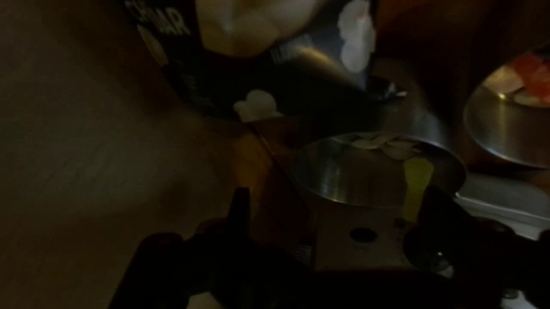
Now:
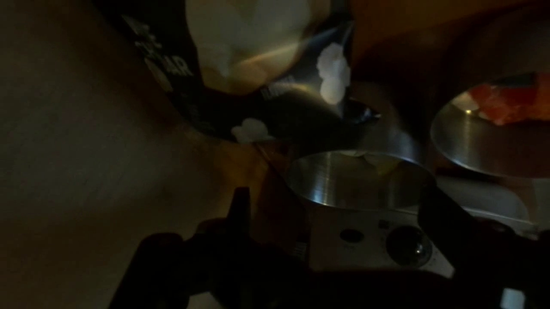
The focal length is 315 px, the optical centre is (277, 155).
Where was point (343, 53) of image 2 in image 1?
[369, 10]
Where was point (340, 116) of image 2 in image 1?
[362, 87]
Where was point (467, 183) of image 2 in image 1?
[493, 180]
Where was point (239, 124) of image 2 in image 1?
[244, 98]
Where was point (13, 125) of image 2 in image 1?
out of view
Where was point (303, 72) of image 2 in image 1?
[321, 31]
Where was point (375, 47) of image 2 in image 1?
[400, 18]
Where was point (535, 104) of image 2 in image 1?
out of view
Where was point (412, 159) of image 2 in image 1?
[441, 144]
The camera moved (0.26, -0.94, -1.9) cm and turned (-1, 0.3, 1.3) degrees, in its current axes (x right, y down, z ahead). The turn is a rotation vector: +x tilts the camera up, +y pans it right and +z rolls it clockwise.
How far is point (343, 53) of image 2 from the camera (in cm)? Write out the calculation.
Match in image 1: (369, 10)
Lens distortion: small
Corrected for the turn = (369, 10) rotated by (1, -0.3, -1.3) degrees = (365, 1)
Shift in y = 1 - 53 = -52 px
Pixels from centre = 1 - 155 = -154 px
Depth = (focal length · move down - pixels from centre · move ahead) / shift = (315 · (-0.94) - (-154) · (-1.9)) / (-52) = (-296.1 - 292.6) / (-52) = -588.7 / (-52) = 11.3 cm
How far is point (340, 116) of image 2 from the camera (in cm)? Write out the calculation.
Match in image 1: (362, 87)
Lens distortion: small
Corrected for the turn = (362, 87) rotated by (1, -0.3, -1.3) degrees = (359, 79)
Shift in y = 79 - 116 = -37 px
Pixels from centre = 79 - 155 = -76 px
Depth = (focal length · move down - pixels from centre · move ahead) / shift = (315 · (-0.94) - (-76) · (-1.9)) / (-37) = (-296.1 - 144.4) / (-37) = -440.5 / (-37) = 11.9 cm
